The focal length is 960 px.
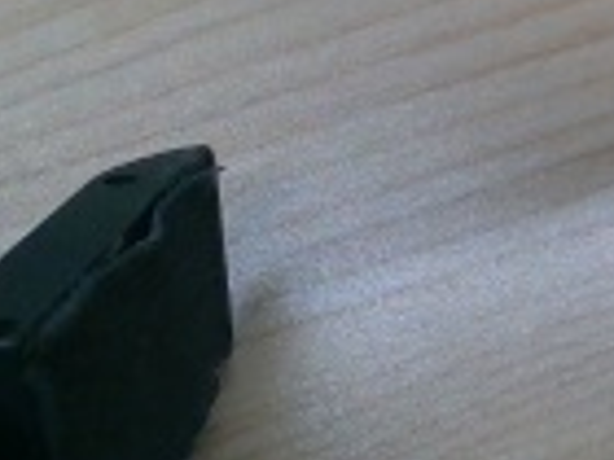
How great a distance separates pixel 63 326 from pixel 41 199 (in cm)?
5.5

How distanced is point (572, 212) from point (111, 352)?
0.187ft

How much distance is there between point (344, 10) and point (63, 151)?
3.9cm

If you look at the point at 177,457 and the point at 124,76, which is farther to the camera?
the point at 124,76

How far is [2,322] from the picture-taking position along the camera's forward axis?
0.068m

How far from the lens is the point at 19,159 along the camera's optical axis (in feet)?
0.403

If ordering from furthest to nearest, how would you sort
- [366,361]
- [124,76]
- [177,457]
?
[124,76] > [366,361] > [177,457]

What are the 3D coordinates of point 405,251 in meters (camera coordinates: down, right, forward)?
(0.002, 0.012, 0.110)

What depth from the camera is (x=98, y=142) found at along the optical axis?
0.122 m

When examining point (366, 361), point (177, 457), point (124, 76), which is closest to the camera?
point (177, 457)

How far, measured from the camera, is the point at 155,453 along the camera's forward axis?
81 millimetres

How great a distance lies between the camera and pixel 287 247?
0.368ft

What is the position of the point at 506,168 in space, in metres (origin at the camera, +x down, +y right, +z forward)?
(-0.007, 0.024, 0.112)

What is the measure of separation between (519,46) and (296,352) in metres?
0.047

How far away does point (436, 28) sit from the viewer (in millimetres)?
121

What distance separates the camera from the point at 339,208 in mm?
113

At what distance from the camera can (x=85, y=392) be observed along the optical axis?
2.78 inches

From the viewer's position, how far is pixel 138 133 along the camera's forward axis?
0.122 meters

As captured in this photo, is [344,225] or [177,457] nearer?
[177,457]

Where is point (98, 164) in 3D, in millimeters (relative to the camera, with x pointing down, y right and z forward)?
(-8, -24, 121)

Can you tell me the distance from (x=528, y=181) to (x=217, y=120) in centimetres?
3.9
